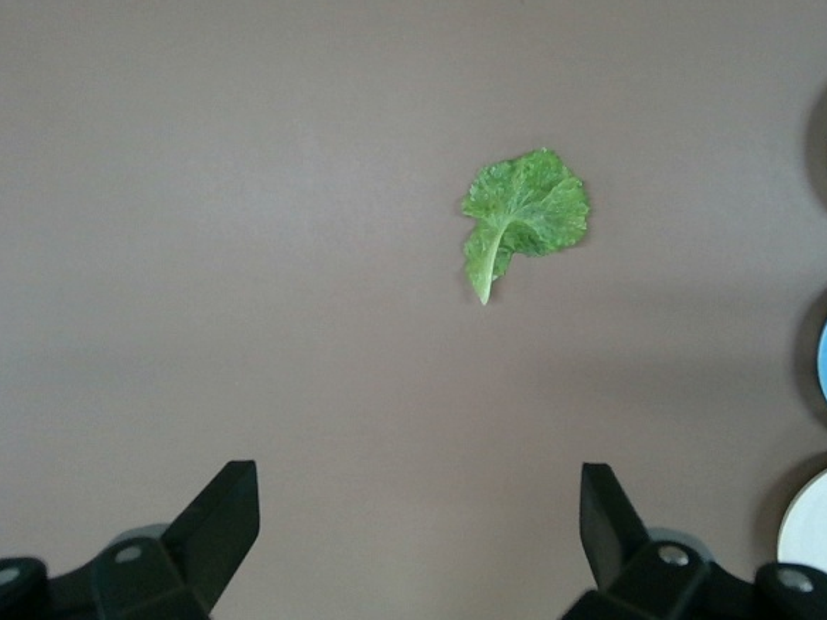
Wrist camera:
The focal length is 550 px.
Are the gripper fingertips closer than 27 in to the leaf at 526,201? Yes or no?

yes

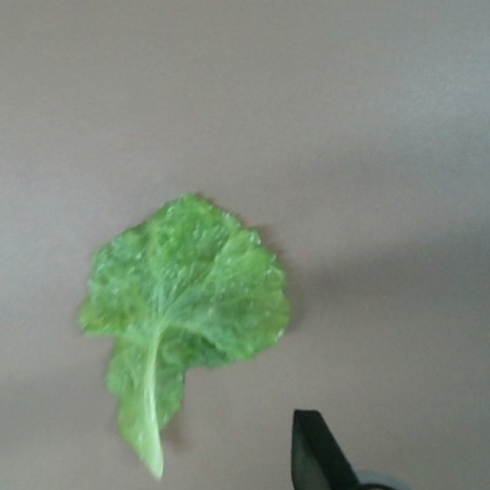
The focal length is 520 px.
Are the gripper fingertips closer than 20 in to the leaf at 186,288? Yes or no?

yes

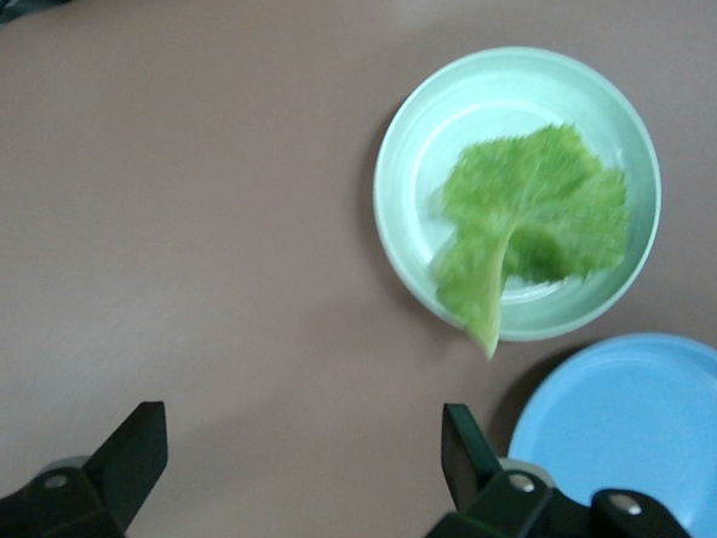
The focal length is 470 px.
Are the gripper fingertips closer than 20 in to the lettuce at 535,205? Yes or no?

yes

